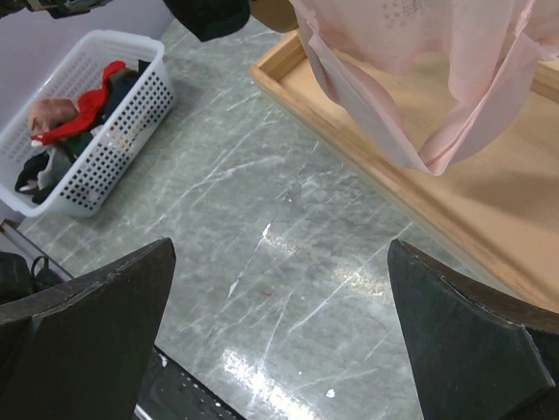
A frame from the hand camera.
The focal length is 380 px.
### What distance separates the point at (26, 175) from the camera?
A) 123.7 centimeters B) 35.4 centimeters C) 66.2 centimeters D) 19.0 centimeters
C

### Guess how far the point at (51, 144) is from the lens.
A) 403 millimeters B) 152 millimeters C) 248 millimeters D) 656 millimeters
D

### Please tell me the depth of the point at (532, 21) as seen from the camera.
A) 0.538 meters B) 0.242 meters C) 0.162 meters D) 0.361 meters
B

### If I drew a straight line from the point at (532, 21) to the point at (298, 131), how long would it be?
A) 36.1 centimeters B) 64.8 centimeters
A

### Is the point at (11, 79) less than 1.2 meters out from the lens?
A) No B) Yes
B

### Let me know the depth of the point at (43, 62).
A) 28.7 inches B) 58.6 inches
A

